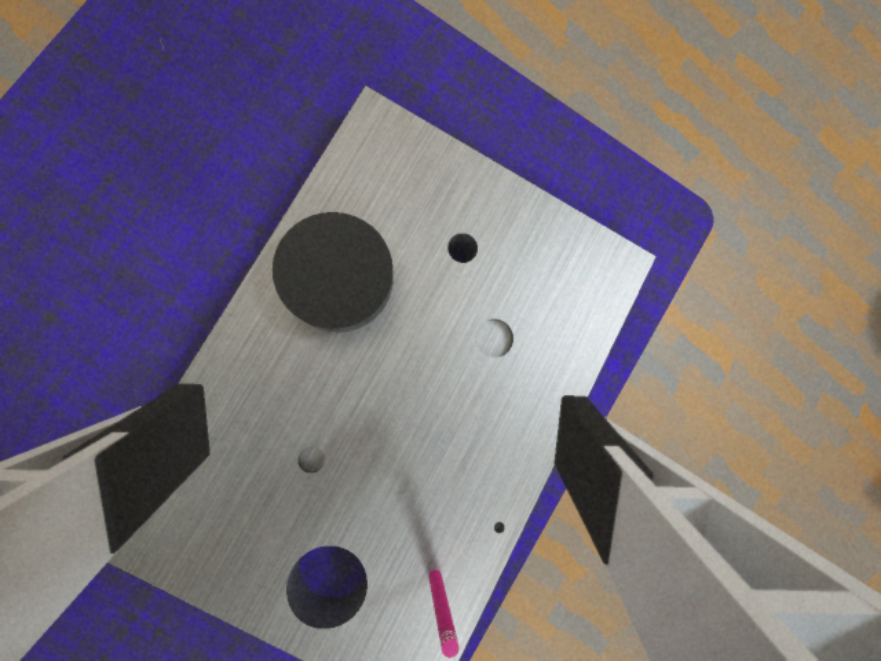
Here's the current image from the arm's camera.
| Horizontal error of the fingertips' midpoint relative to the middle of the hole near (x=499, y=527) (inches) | 2.7 inches |
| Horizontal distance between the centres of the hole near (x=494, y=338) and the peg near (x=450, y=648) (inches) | 3.9 inches |
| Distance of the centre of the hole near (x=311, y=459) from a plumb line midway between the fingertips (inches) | 1.5 inches |
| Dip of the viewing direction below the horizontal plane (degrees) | 82 deg |
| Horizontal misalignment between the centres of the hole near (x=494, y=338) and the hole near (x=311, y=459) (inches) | 3.6 inches |
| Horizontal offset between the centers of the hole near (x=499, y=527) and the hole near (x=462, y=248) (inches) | 4.7 inches |
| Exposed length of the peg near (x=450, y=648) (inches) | 1.8 inches |
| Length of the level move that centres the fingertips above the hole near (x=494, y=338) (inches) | 2.1 inches |
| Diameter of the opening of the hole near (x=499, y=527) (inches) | 0.2 inches |
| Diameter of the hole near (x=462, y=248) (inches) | 0.5 inches |
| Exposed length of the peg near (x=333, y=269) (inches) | 0.7 inches |
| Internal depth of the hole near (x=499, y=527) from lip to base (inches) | 0.2 inches |
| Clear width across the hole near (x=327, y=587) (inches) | 1.2 inches |
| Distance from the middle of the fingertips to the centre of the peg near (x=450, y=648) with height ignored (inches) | 2.8 inches |
